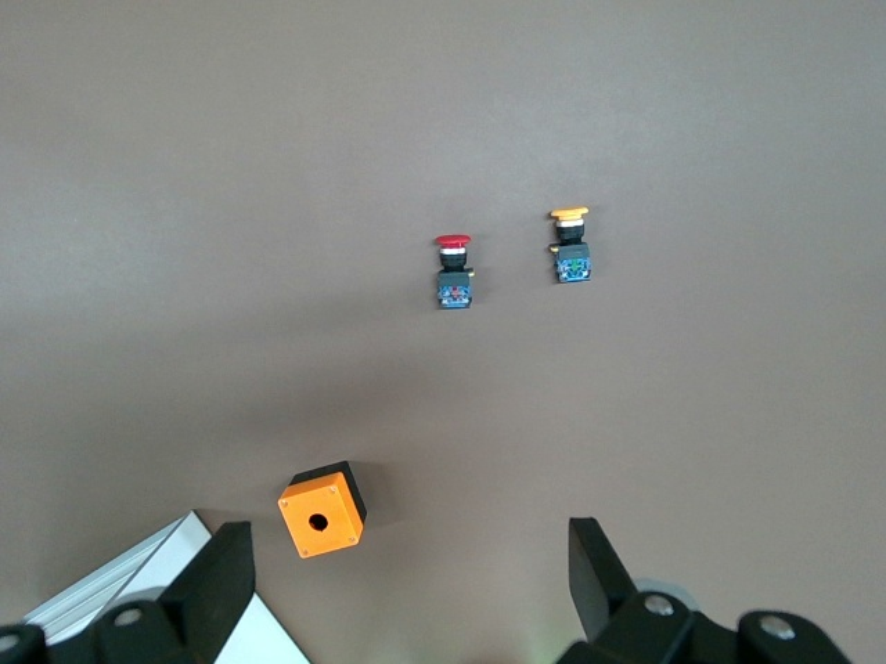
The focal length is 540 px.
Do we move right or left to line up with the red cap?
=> right
